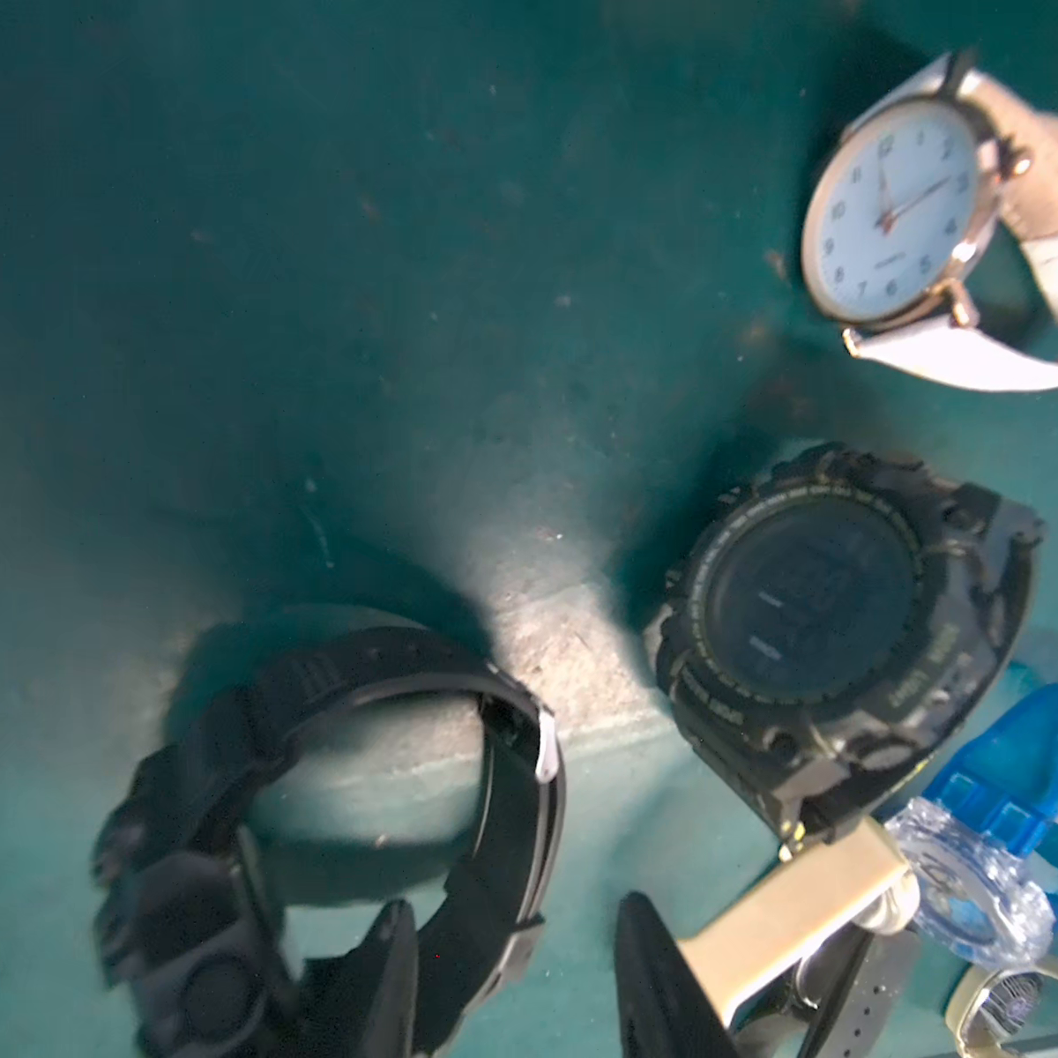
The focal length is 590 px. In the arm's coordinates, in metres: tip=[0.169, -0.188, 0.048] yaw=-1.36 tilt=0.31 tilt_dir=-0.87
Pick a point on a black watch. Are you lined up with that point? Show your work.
Black watch: pixel (851, 592)
Going straight down, the gripper lands at: (471, 753)
Error right in the picture: about 0.055 m
Error up in the picture: about 0.043 m
Picture right, in the arm's axes = (cos(yaw), sin(yaw)) = (cos(-1.36), sin(-1.36)) = (0.209, -0.978)
Picture up, in the arm's axes = (-sin(yaw), cos(yaw)) = (0.978, 0.209)
Move = error right * picture right + error up * picture up = 0.055 * (0.209, -0.978) + 0.043 * (0.978, 0.209) = (0.054, -0.045) m
Target = tip + move = (0.169, -0.188) + (0.054, -0.045) = (0.223, -0.233) m
Length of the move = sqrt(0.054^2 + (-0.045)^2) = 0.070 m
Lined up (within 0.02 m)? 0.070 >= 0.02, so no
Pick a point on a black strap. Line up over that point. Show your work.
Black strap: pixel (198, 784)
Going straight down, the gripper lands at: (471, 753)
Error right in the picture: about -0.045 m
Error up in the picture: about 0.022 m, ignoring height (the point only appears below the landing spot because of the viewpoint)
Picture right, in the arm's axes = (cos(yaw), sin(yaw)) = (cos(-1.36), sin(-1.36)) = (0.209, -0.978)
Picture up, in the arm's axes = (-sin(yaw), cos(yaw)) = (0.978, 0.209)
Move = error right * picture right + error up * picture up = -0.045 * (0.209, -0.978) + 0.022 * (0.978, 0.209) = (0.012, 0.049) m
Target = tip + move = (0.169, -0.188) + (0.012, 0.049) = (0.181, -0.139) m
Length of the move = sqrt(0.012^2 + 0.049^2) = 0.050 m
Already lined up (within 0.02 m)? 0.050 >= 0.02, so no
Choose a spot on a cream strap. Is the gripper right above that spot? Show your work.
Cream strap: pixel (974, 1023)
Going straight down, the gripper lands at: (471, 753)
Error right in the picture: about 0.172 m
Error up in the picture: about -0.130 m
Picture right, in the arm's axes = (cos(yaw), sin(yaw)) = (cos(-1.36), sin(-1.36)) = (0.209, -0.978)
Picture up, in the arm's axes = (-sin(yaw), cos(yaw)) = (0.978, 0.209)
Move = error right * picture right + error up * picture up = 0.172 * (0.209, -0.978) + (-0.130) * (0.978, 0.209) = (-0.091, -0.195) m
Target = tip + move = (0.169, -0.188) + (-0.091, -0.195) = (0.078, -0.383) m
Length of the move = sqrt((-0.091)^2 + (-0.195)^2) = 0.215 m
Lined up (within 0.02 m)? 0.215 >= 0.02, so no
